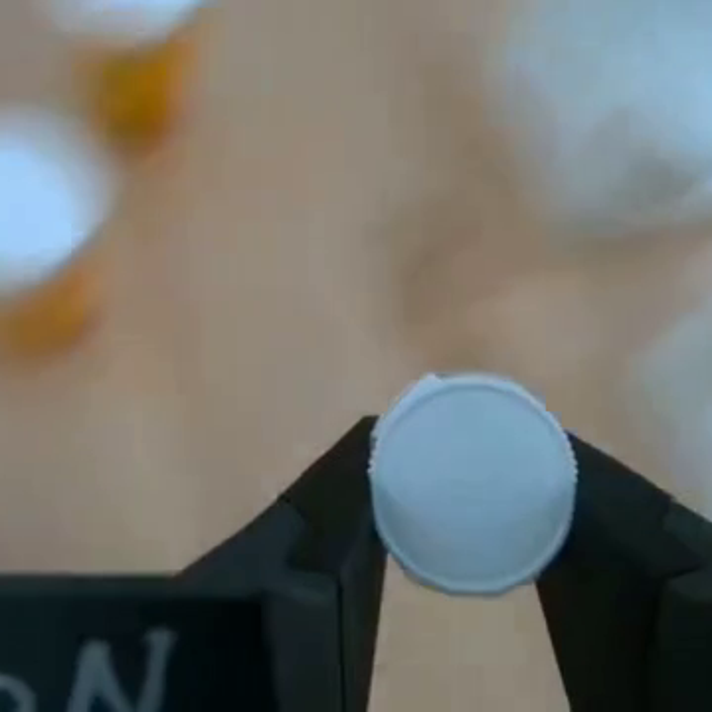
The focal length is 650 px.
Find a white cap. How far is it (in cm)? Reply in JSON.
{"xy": [473, 461], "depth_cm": 7.7}
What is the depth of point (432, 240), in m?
0.30
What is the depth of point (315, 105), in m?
0.31
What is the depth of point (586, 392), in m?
0.30
